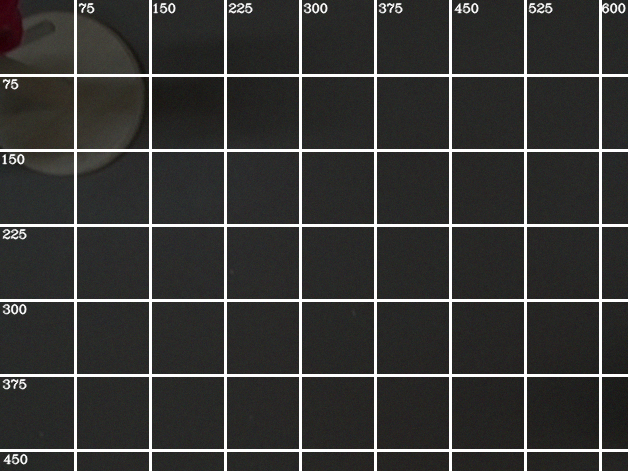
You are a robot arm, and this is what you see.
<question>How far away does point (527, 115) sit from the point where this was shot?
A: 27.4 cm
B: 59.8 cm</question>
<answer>B: 59.8 cm</answer>
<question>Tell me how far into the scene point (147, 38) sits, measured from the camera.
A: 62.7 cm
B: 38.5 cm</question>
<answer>A: 62.7 cm</answer>
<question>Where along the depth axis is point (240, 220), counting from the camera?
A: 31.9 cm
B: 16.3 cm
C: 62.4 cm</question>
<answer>C: 62.4 cm</answer>
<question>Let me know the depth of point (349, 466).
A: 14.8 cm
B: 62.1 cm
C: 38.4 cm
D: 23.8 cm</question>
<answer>B: 62.1 cm</answer>
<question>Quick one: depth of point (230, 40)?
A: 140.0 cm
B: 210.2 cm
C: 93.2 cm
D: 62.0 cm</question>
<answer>D: 62.0 cm</answer>
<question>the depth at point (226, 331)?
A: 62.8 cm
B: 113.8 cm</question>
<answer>A: 62.8 cm</answer>
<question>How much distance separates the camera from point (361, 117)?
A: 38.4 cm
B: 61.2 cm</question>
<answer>B: 61.2 cm</answer>
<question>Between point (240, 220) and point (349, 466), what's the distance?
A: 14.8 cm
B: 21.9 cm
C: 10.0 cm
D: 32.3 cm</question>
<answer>B: 21.9 cm</answer>
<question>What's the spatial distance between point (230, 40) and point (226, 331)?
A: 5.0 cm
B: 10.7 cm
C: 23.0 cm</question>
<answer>C: 23.0 cm</answer>
